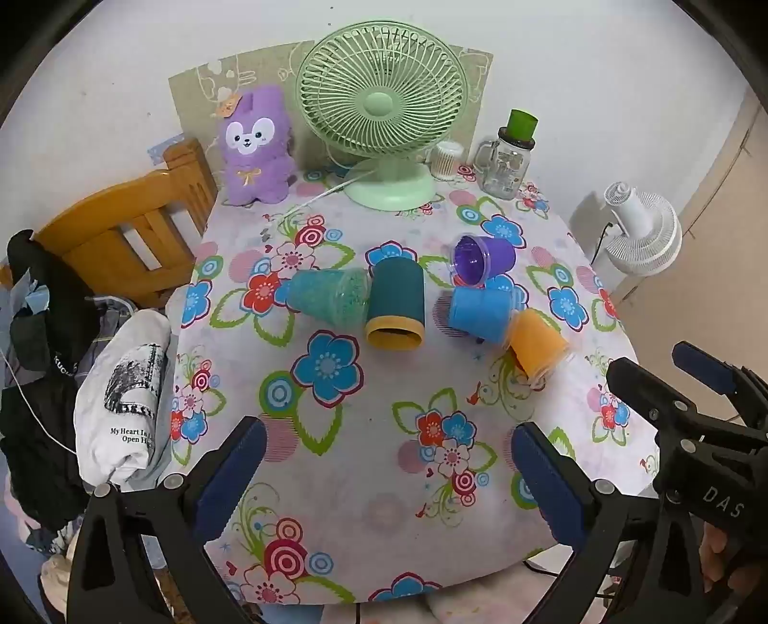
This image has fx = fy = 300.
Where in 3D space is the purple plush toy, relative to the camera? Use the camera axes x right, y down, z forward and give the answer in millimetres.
(-215, -317, 381)

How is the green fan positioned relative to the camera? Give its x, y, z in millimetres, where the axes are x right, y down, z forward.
(-5, -266, 286)

